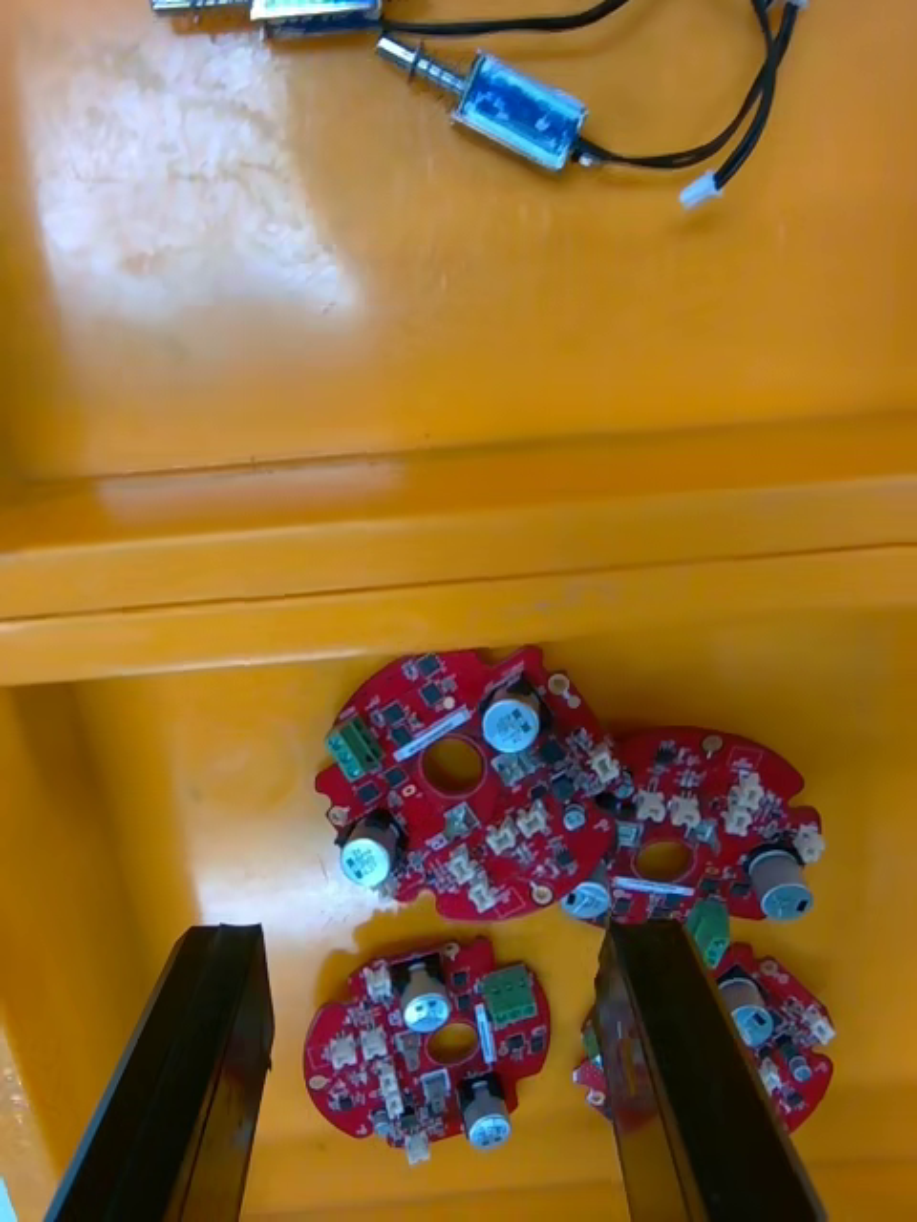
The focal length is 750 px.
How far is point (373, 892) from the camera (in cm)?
25.9
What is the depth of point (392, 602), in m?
0.160
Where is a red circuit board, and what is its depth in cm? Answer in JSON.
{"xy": [520, 833], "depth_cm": 23.1}
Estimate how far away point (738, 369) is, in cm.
21.0
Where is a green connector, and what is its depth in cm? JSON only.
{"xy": [354, 749], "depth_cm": 22.3}
